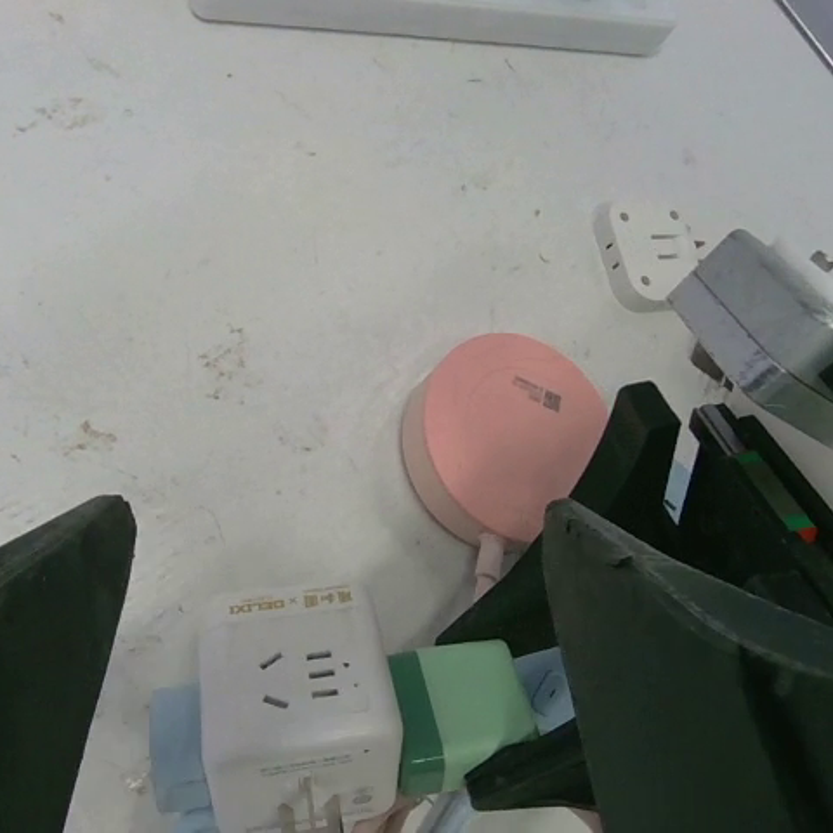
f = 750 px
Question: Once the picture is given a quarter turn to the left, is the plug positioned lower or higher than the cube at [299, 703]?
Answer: Higher.

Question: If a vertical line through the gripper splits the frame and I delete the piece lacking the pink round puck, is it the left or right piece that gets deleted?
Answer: Left.

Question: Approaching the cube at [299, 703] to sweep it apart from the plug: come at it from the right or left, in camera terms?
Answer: Right.

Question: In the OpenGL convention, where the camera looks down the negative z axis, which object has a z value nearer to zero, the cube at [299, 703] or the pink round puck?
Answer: The cube.

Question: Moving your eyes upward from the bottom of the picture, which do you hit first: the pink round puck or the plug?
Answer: The plug.

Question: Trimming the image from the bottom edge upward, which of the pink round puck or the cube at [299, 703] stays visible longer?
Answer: The pink round puck.

